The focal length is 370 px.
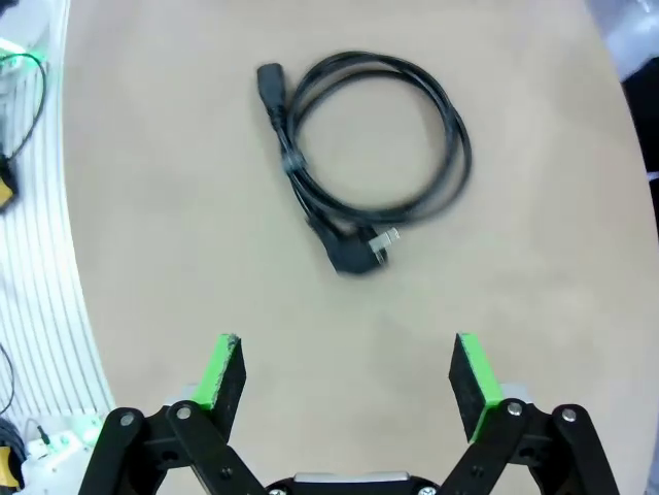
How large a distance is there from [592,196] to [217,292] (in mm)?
354

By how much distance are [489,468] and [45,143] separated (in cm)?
66.6

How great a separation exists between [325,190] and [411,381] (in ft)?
0.57

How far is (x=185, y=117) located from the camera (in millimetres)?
301

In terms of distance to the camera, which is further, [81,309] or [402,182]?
[81,309]

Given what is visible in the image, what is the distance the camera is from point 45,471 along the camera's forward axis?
0.36m

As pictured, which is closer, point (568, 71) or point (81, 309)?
point (568, 71)

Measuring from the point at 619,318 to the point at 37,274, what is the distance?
77.4cm

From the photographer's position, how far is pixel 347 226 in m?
0.29

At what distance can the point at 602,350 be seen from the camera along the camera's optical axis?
0.962ft

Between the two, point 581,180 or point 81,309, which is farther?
point 81,309

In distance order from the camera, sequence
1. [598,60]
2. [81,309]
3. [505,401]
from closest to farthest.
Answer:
[505,401], [598,60], [81,309]

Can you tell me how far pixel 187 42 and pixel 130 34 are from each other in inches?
3.02

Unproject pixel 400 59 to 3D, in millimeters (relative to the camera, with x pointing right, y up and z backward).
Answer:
(59, 168, -286)

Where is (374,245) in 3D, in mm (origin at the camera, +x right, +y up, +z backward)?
(33, 7, -285)

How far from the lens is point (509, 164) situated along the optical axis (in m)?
0.29

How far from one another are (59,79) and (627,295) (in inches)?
32.85

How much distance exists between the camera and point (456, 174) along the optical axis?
294mm

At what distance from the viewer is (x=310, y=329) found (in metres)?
0.30

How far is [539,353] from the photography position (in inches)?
11.65

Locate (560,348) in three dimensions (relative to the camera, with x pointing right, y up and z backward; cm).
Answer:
(21.4, -8.6, -29.5)

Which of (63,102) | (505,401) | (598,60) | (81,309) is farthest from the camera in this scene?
(81,309)

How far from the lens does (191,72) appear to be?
0.30 m
